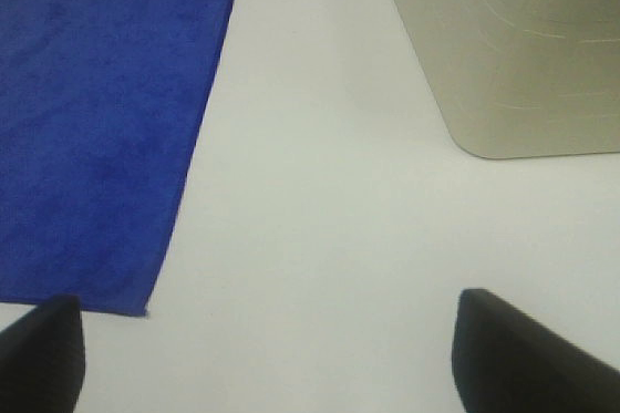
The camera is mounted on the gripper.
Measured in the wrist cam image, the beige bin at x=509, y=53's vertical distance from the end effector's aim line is 0.9 inches up.
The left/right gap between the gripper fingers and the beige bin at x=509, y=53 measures 6.7 inches to the right.
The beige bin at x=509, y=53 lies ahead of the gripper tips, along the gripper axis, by 11.0 inches.
